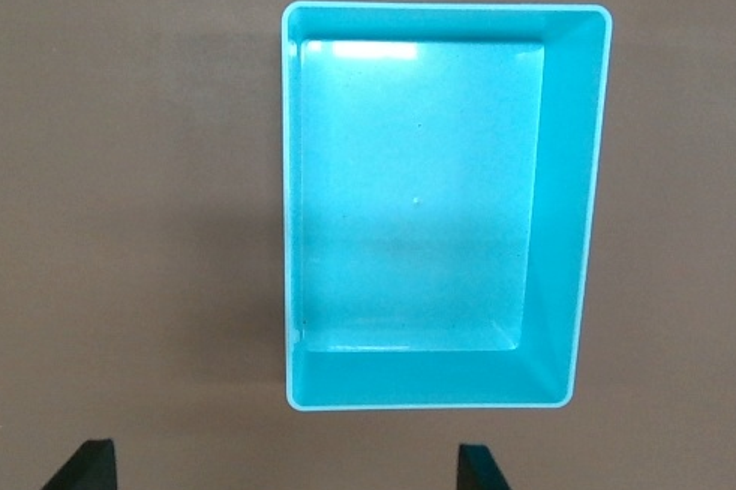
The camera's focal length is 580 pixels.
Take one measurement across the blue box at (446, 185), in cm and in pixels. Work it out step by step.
Actual size ≈ 31.7 cm
Opposite edges: (446, 5), (446, 406)
Size in the image = 406 − 5 = 401 px
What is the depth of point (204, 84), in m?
0.517
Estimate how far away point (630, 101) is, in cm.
52.9
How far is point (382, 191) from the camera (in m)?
0.542
